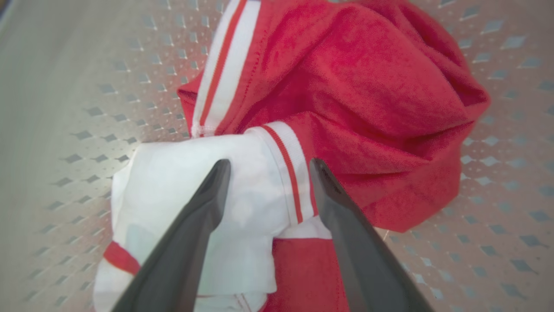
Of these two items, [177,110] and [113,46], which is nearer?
[113,46]

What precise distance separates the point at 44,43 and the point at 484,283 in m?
0.217

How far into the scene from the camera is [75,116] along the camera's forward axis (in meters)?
0.102

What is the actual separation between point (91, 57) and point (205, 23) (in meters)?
0.070

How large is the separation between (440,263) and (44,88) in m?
0.215

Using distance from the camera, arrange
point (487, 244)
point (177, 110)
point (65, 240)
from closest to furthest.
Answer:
point (487, 244)
point (65, 240)
point (177, 110)

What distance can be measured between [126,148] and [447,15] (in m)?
0.202

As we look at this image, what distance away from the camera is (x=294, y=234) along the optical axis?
0.133m

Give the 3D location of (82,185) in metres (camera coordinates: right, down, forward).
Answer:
(-0.116, 0.022, 0.121)

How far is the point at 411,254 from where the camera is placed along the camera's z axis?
0.440 ft

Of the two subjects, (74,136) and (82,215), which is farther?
(82,215)

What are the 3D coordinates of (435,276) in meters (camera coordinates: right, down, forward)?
(0.090, 0.072, 0.116)

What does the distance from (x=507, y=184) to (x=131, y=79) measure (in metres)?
0.207

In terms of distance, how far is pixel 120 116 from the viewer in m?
0.127

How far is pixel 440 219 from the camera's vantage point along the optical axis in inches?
5.04

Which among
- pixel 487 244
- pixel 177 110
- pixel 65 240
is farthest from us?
pixel 177 110

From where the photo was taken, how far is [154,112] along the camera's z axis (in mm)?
148

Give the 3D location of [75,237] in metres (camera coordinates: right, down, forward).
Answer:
(-0.126, 0.055, 0.126)

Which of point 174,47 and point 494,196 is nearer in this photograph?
point 494,196

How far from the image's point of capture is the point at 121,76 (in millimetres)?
114

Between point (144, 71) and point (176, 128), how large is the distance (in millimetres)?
59

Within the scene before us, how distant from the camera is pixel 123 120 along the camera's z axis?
129 mm

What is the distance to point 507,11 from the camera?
8.2cm
